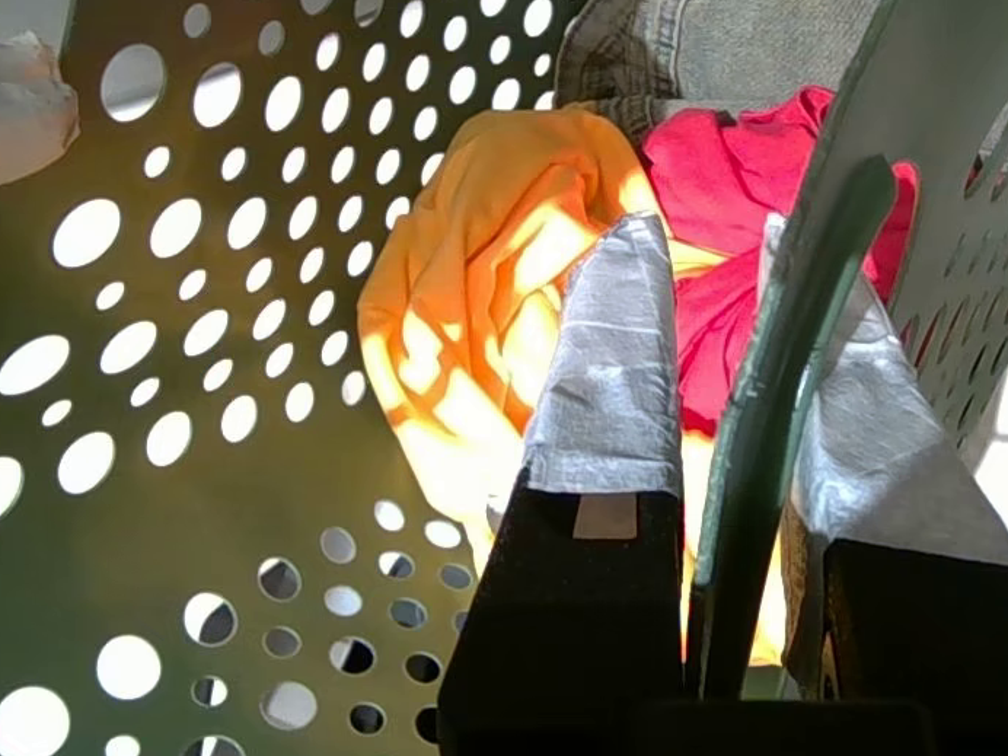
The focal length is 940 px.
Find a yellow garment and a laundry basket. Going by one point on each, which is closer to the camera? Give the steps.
Yellow garment: at (536, 182), depth ≈ 33.4 cm
Laundry basket: at (142, 564), depth ≈ 23.1 cm
Comparison: 23.1 < 33.4
Answer: laundry basket
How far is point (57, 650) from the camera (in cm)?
20.9
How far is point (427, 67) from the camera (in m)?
0.309
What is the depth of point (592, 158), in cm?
35.3
